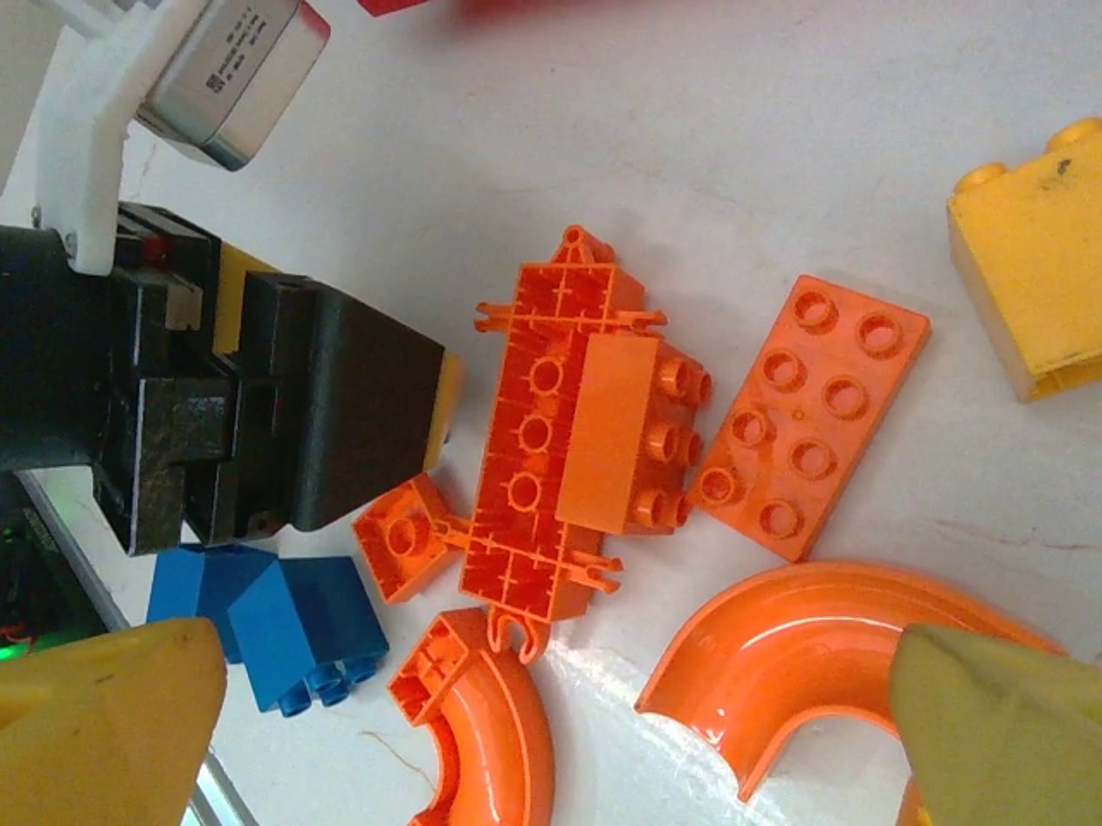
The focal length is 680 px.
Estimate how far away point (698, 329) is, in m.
0.188
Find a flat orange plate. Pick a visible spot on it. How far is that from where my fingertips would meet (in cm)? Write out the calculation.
Where the fingertips would meet: pixel (557, 654), depth ≈ 9.4 cm
Flat orange plate: pixel (810, 415), depth ≈ 15.9 cm
Ahead = object depth − fingertip depth = 15.9 − 9.4 = 6.5 cm
Right of the fingertips ≈ 6.1 cm
Down from the fingertips ≈ -3.3 cm
Straight-line distance = √(ahead² + right² + down²) = √(6.5² + 6.1² + (-3.3)²) = 9.5 cm
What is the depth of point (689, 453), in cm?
17.7
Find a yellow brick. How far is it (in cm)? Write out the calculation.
Pixel: (1033, 277)
Edges: (1024, 164), (1024, 400)
Apparent span = 400 − 164 = 236 px
Physical span ≈ 4.6 cm
Distance from the camera = focal length × physical span / apparent span = 680 × 4.6 / 236 = 13.3 cm
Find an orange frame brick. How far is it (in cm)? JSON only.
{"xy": [575, 449], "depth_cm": 16.6}
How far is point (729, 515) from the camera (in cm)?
16.6
